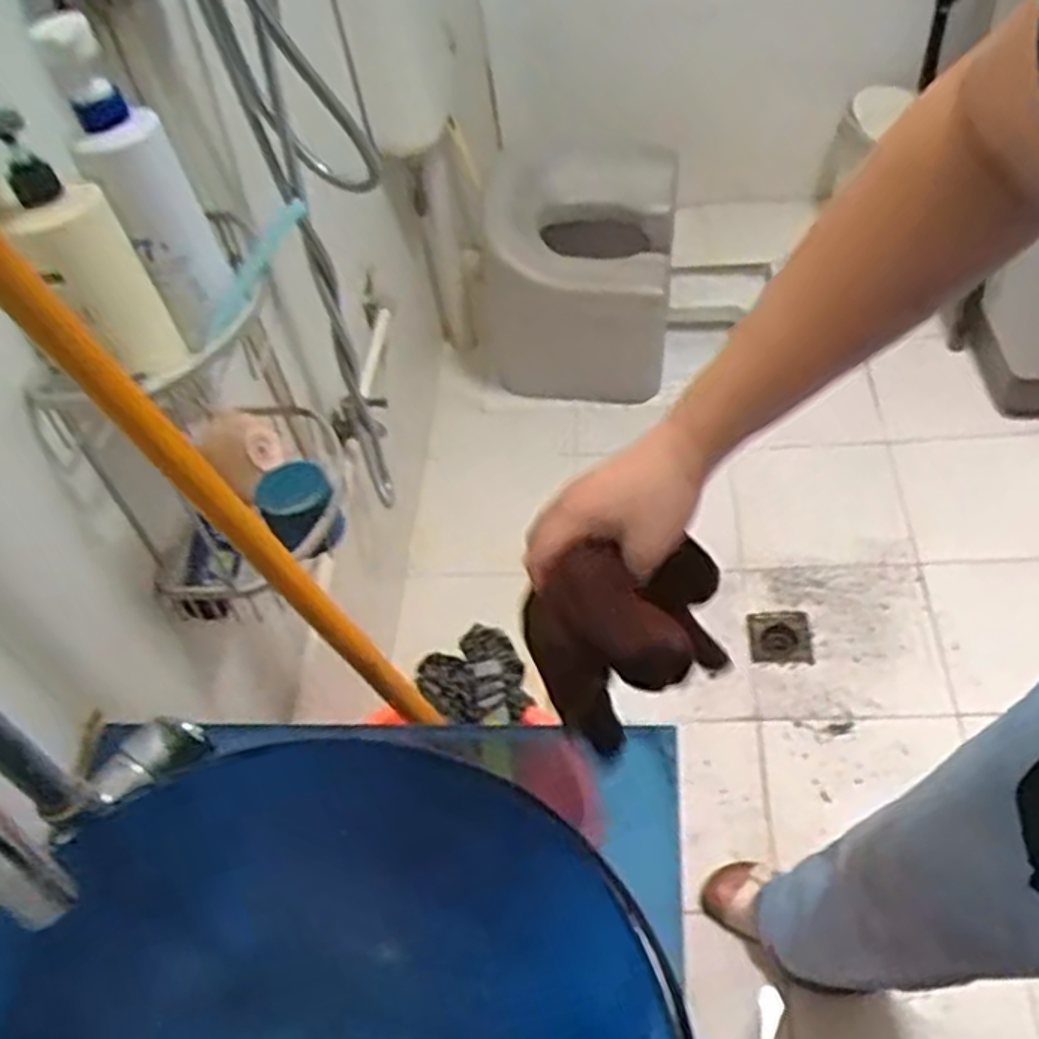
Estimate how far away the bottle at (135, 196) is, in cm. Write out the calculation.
Edges: (39, 20), (217, 333)
Actual span ≈ 25.5 cm
Apparent span = sqrt((217 - 39)^2 + (333 - 20)^2) = 360 px
Focal length ≈ 930 px
Distance from the camera = focal length * actual span / apparent span = 930 * 25.5 / 360 = 65.9 cm
